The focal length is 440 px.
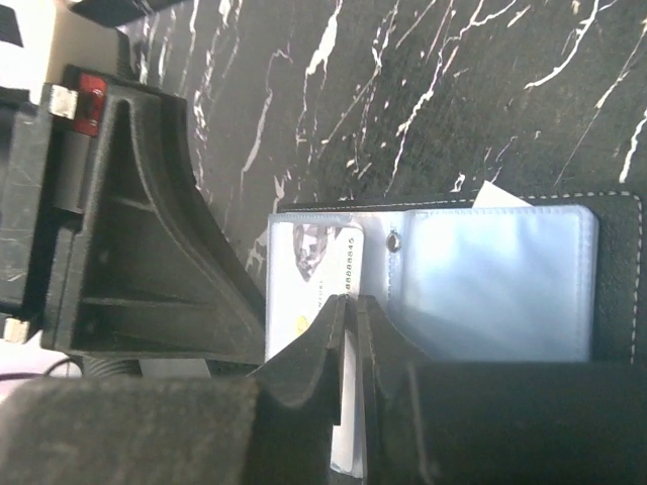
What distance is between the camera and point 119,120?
0.497 feet

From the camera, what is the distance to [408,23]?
0.509 ft

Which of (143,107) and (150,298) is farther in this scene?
(150,298)

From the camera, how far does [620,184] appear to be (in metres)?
0.099

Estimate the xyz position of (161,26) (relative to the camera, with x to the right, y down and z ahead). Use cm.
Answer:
(-14.0, -18.7, 39.1)

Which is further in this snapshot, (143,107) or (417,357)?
(143,107)

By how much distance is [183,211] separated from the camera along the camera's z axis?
0.178 metres

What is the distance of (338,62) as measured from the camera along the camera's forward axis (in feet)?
0.617

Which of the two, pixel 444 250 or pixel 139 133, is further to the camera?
pixel 139 133

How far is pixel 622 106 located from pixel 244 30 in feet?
0.720

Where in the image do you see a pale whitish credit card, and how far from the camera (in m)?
(318, 268), 0.165 m

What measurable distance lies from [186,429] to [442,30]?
0.148 metres

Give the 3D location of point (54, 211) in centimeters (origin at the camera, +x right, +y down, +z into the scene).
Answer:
(-9.2, -1.0, 15.7)

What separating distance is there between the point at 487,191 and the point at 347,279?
0.056 metres

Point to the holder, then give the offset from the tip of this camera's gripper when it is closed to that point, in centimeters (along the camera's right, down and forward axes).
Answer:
[627,273], offset (6.1, -1.3, -5.3)

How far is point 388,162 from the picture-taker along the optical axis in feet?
0.531

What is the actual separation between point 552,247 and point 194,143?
0.885ft

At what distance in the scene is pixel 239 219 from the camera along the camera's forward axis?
260 millimetres

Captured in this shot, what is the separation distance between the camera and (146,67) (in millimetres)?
423
